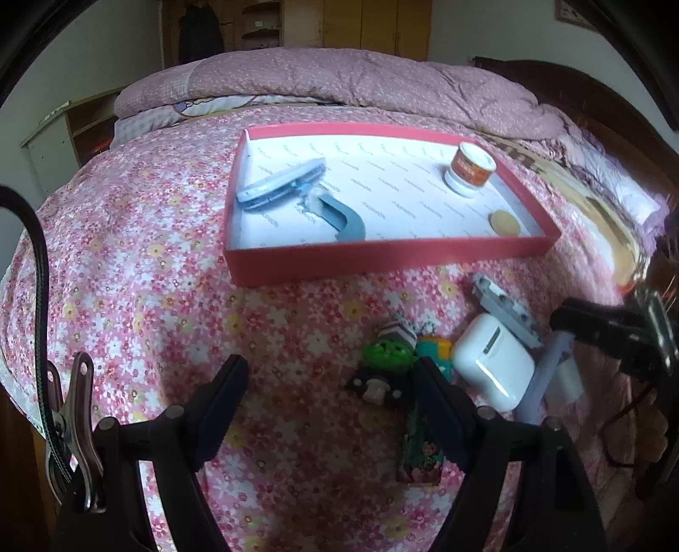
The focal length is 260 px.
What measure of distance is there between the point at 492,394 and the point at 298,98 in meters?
0.801

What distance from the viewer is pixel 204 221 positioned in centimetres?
18.3

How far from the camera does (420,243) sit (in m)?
0.141

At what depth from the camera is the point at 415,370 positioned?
10.6 centimetres

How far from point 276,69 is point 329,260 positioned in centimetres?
74.0

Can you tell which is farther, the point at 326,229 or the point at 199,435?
the point at 326,229

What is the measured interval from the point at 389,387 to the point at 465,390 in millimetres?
53

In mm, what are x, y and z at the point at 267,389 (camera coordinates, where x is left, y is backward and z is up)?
(30, -120, -49)

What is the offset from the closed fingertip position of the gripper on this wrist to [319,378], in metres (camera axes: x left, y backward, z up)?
(0.004, 0.005, -0.009)

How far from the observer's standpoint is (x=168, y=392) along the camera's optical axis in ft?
0.361

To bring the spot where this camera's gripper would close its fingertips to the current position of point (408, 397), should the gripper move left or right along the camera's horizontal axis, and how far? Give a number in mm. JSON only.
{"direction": "right", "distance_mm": 38}

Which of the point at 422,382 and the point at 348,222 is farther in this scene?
the point at 348,222

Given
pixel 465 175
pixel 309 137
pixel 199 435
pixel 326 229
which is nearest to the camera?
pixel 199 435

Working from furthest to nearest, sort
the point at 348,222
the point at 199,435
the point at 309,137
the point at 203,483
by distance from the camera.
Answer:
1. the point at 309,137
2. the point at 348,222
3. the point at 203,483
4. the point at 199,435

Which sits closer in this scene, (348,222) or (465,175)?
(348,222)

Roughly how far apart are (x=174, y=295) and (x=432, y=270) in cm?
17.1

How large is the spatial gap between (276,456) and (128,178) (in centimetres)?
28.8

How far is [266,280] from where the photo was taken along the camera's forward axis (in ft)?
0.484

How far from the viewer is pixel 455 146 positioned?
0.863ft

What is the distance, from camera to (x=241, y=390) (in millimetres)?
98

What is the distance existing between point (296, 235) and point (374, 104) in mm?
669

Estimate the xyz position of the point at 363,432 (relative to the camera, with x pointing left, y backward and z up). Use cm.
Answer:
(-1.7, -11.1, -6.8)

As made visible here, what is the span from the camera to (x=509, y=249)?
0.168 meters

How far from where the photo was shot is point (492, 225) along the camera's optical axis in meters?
0.201

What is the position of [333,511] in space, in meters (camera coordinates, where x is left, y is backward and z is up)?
(-0.002, -0.088, -0.102)

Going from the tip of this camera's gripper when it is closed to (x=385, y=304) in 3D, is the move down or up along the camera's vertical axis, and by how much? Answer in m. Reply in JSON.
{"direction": "up", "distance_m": 0.026}

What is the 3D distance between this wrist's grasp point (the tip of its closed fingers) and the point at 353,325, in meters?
0.024
